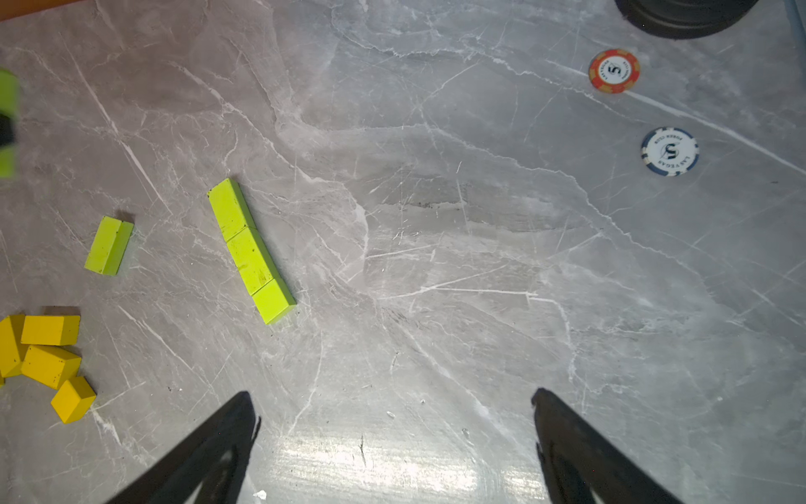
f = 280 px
**Horizontally speaking, is the lone green brick at x=109, y=247 right of the tool tip? Reply YES or NO.**
NO

**In the approach direction, what's the distance between the fingertips and the lone green brick at x=109, y=247 in cm? No need to be exact.**
About 23 cm.

